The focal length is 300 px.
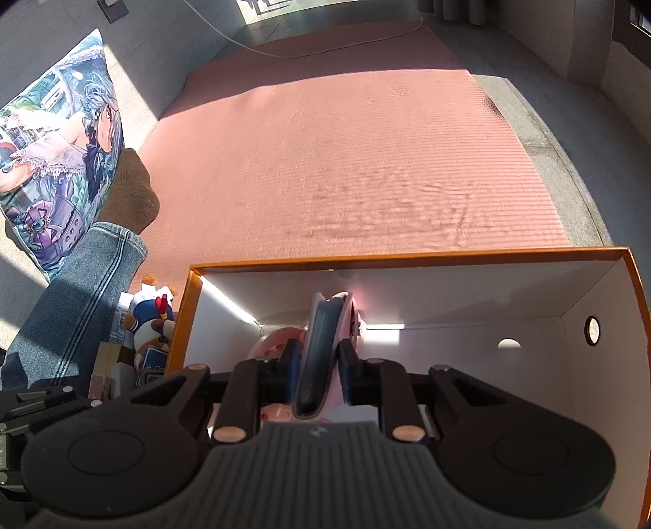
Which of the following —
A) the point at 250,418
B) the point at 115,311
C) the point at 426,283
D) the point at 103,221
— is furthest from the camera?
the point at 103,221

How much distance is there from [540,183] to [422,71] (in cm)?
33.3

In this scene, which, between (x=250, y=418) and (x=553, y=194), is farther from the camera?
(x=553, y=194)

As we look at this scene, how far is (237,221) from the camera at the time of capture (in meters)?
0.373

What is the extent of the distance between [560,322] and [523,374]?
0.060 meters

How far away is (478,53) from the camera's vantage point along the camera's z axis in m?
0.483

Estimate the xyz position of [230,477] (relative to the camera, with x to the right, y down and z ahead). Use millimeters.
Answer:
(-16, 36, 43)

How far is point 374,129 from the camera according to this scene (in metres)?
0.400

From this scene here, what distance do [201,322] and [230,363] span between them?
0.164ft

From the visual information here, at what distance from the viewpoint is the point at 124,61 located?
19.51 inches

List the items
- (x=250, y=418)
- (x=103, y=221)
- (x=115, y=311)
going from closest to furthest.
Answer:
(x=250, y=418) < (x=115, y=311) < (x=103, y=221)

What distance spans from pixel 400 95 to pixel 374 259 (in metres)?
0.410

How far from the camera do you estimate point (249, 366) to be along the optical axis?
9.3cm

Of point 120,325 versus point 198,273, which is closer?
point 198,273

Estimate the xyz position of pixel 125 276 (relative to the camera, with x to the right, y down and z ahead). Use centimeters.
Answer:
(-25.9, 0.4, 34.6)

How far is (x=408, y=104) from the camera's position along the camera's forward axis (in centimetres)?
41.4

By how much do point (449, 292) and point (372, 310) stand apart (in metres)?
0.062

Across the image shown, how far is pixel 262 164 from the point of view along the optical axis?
0.419 metres

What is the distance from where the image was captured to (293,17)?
0.984 metres

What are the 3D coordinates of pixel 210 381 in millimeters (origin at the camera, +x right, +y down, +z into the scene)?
(-34, 33, 86)

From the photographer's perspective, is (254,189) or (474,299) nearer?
(474,299)

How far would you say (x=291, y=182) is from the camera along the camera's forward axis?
383 millimetres

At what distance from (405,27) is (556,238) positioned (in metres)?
0.717
